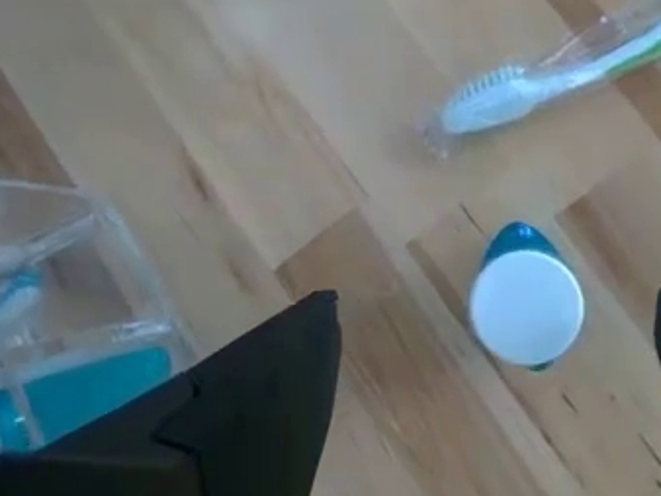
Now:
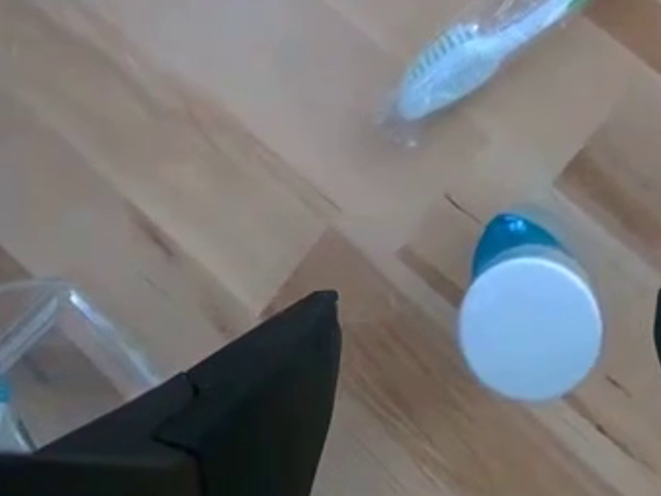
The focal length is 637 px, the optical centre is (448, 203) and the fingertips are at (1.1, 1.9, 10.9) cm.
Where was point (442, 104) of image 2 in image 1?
[480, 127]
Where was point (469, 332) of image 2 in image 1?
[480, 299]
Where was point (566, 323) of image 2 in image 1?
[558, 308]
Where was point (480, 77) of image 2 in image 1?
[516, 113]
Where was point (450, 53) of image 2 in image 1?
[496, 87]
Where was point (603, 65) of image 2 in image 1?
[619, 128]
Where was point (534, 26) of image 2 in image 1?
[571, 82]
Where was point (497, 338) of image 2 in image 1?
[501, 309]
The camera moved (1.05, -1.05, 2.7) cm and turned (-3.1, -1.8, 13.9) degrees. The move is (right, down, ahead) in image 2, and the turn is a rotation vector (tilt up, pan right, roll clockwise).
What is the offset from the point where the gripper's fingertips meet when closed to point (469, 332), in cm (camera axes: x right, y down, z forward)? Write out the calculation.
Same point in image 1: (480, 299)
Lens distortion: small
With the camera's turn undone = (480, 299) rotated by (3.1, 1.8, -13.9) degrees = (518, 252)
Parallax in y = 252 − 332 = -80 px
Pixels from centre = 252 − 203 = 49 px
Depth = (focal length × move down − pixels from centre × move ahead) ÷ parallax = (637 × (-1.05) − 49 × 2.7) ÷ (-80) = (-668.85 − 132.3) ÷ (-80) = -801.15 ÷ (-80) = 10.0 cm
Right of the camera = (x − centre x) × depth ÷ focal length = (469 − 448) × 10.0 ÷ 637 = 0.3 cm
Down from the camera = (y − centre y) × depth ÷ focal length = (332 − 203) × 10.0 ÷ 637 = 2.0 cm
From the fingertips = (right, down, depth) − fingertips = (0.3, 2.0, 10.0) − (1.1, 1.9, 10.9) = (-0.8, 0.1, -0.9) cm
Between the fingers? yes
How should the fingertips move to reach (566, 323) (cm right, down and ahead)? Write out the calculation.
Same point in image 1: (558, 308)
Lens distortion: small
With the camera's turn undone = (558, 308) rotated by (3.1, 1.8, -13.9) degrees = (596, 242)
Parallax in y = 242 − 323 = -81 px
Pixels from centre = 242 − 203 = 39 px
Depth = (focal length × move down − pixels from centre × move ahead) ÷ parallax = (637 × (-1.05) − 39 × 2.7) ÷ (-81) = (-668.85 − 105.3) ÷ (-81) = -774.15 ÷ (-81) = 9.6 cm
Right of the camera = (x − centre x) × depth ÷ focal length = (566 − 448) × 9.6 ÷ 637 = 1.8 cm
Down from the camera = (y − centre y) × depth ÷ focal length = (323 − 203) × 9.6 ÷ 637 = 1.8 cm
From the fingertips = (right, down, depth) − fingertips = (1.8, 1.8, 9.6) − (1.1, 1.9, 10.9) = (0.7, -0.1, -1.3) cm
Between the fingers? yes
